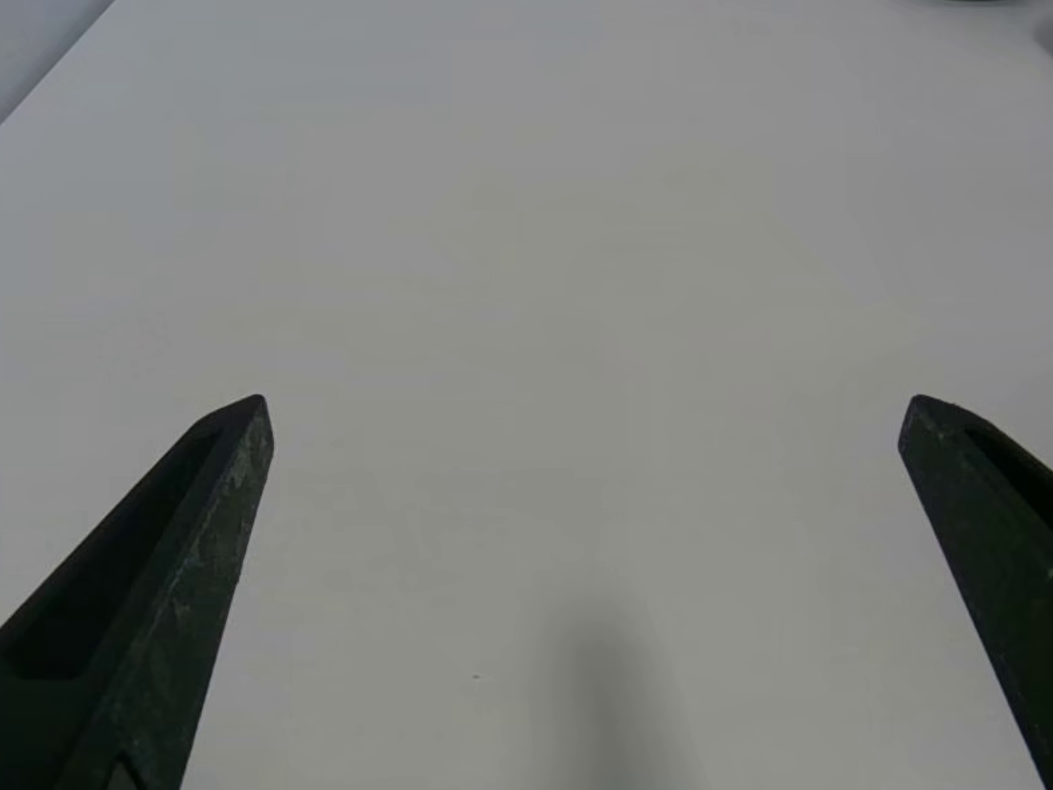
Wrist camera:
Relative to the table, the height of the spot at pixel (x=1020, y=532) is 98 mm.
